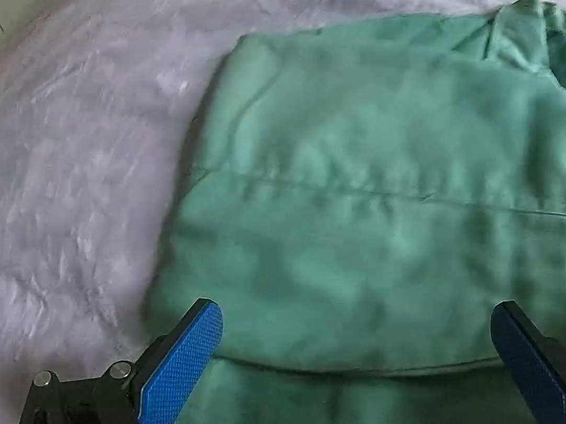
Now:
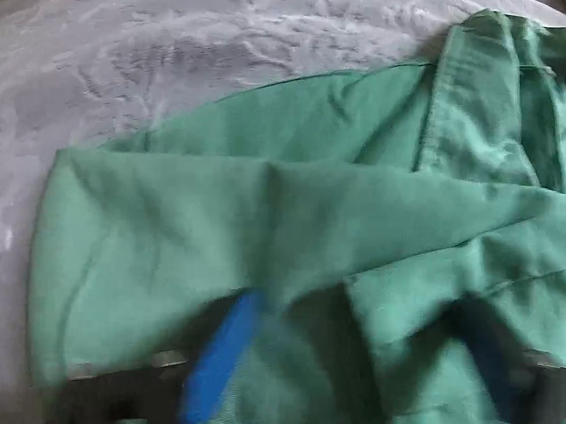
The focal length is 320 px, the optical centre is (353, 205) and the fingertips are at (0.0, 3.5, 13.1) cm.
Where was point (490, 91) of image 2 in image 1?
[527, 33]
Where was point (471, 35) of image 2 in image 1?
[515, 6]
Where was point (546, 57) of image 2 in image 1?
out of view
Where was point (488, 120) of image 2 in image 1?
[527, 49]
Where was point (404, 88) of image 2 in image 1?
[476, 27]
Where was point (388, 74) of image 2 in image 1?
[467, 20]
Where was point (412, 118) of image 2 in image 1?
[481, 40]
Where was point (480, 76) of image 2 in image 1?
[520, 25]
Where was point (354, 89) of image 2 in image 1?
[446, 21]
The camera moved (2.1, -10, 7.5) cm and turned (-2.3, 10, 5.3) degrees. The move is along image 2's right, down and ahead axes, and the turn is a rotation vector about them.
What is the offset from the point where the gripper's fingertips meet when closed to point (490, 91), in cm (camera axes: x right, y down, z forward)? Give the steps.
Same point in image 1: (527, 33)
Lens distortion: too large to triangulate
Estimated depth ≈ 14.3 cm
Right of the camera ≈ 6.8 cm
Down from the camera ≈ -5.8 cm
Offset = (right, down, depth) - fingertips = (6.8, -5.8, 14.3) - (0.0, 3.5, 13.1) = (6.8, -9.3, 1.2) cm
Is that point where the fingertips would close? no
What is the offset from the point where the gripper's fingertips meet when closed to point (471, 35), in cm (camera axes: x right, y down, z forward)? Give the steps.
Same point in image 1: (515, 6)
Lens distortion: too large to triangulate
Estimated depth ≈ 15.3 cm
Right of the camera ≈ 6.6 cm
Down from the camera ≈ -9.6 cm
Offset = (right, down, depth) - fingertips = (6.6, -9.6, 15.3) - (0.0, 3.5, 13.1) = (6.6, -13.1, 2.2) cm
Is that point where the fingertips would close? no
